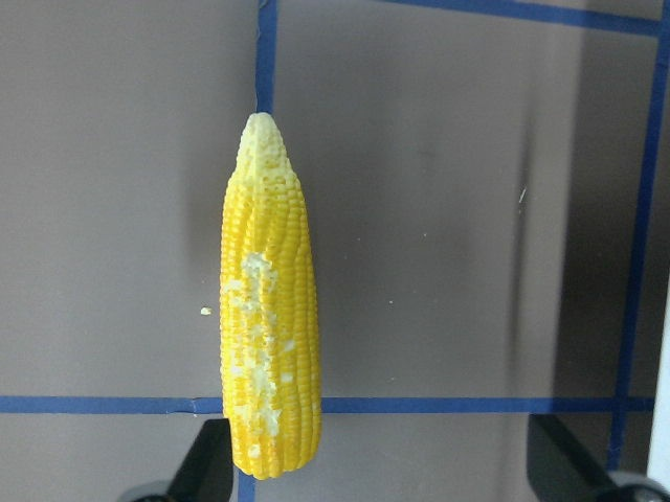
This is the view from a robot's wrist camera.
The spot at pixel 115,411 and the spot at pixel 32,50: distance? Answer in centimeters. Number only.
19.9
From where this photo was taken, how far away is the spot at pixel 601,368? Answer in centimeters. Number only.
31.8
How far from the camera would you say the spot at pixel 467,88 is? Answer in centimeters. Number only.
28.2
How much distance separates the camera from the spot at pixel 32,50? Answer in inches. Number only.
9.7
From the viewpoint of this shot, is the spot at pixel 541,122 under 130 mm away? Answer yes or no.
No.
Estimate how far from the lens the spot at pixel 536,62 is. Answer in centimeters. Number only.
28.6
